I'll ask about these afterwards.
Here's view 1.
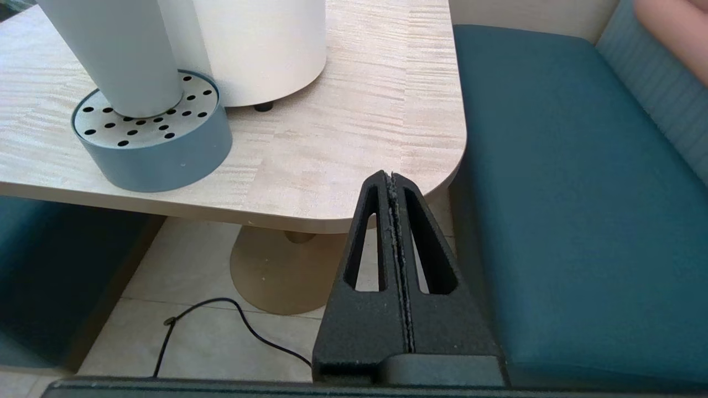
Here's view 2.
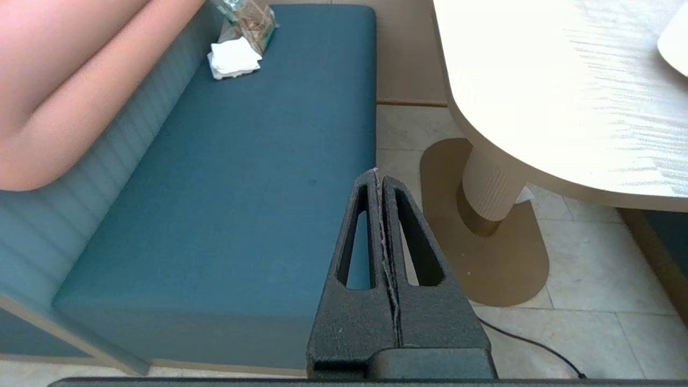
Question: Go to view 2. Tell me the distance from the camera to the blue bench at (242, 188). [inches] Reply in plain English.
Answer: The picture puts the blue bench at (242, 188) at a depth of 28.2 inches.

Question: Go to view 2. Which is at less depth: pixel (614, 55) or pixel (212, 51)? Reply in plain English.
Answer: Measured from the camera, the closer of pixel (614, 55) and pixel (212, 51) is pixel (614, 55).

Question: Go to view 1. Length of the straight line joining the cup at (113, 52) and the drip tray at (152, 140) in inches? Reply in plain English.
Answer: The 3D distance between the cup at (113, 52) and the drip tray at (152, 140) comes to 2.6 inches.

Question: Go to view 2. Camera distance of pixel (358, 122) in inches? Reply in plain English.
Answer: The depth of pixel (358, 122) is 33.5 inches.

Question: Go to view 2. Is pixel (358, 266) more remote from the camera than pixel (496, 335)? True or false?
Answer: false

